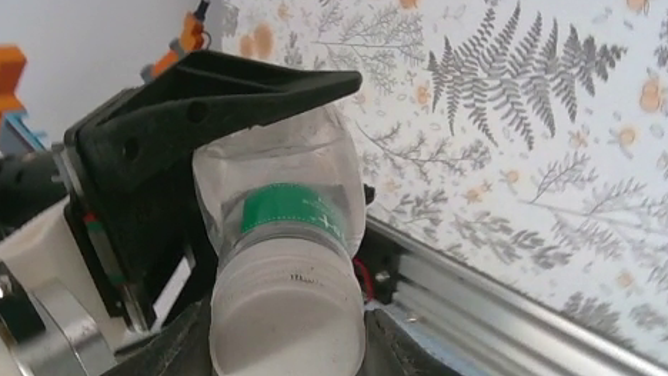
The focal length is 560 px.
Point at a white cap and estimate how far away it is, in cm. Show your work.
Location: (287, 329)
Edges: (211, 323), (363, 323)
Size in the image = 363 - 211 = 152 px
Physical size ~ 3.7 cm
Distance from the camera = focal length * physical size / size in the image = 560 * 3.7 / 152 = 13.6 cm
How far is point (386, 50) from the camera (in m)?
0.502
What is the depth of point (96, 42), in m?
0.710
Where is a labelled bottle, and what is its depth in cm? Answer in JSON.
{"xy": [281, 198], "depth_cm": 17.6}
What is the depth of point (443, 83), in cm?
45.8
